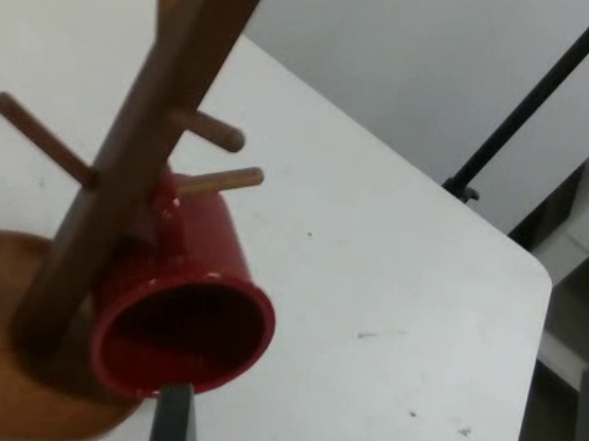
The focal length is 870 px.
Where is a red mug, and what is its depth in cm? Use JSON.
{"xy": [181, 312], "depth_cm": 50.3}
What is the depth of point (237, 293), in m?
0.472
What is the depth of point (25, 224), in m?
0.566
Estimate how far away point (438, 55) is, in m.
1.185
